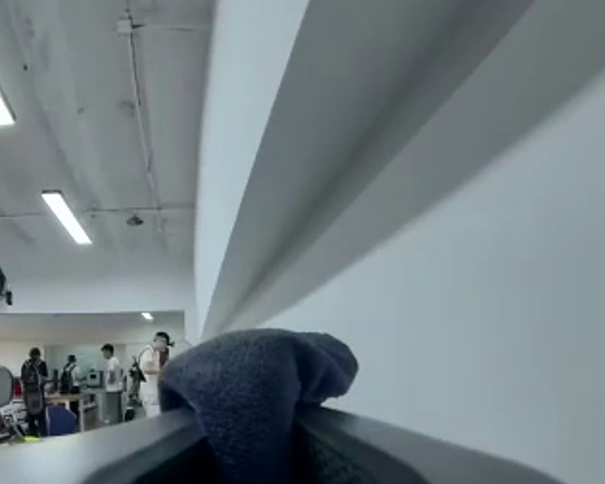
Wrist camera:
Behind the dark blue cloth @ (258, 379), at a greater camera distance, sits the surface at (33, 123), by 1697mm.
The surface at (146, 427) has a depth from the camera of 70mm.
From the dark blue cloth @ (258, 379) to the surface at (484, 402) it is 297mm.
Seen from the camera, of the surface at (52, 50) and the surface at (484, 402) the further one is the surface at (52, 50).
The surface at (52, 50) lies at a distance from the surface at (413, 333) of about 2502mm.
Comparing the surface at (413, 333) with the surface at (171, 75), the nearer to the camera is the surface at (413, 333).
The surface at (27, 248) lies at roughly 3519mm from the camera.
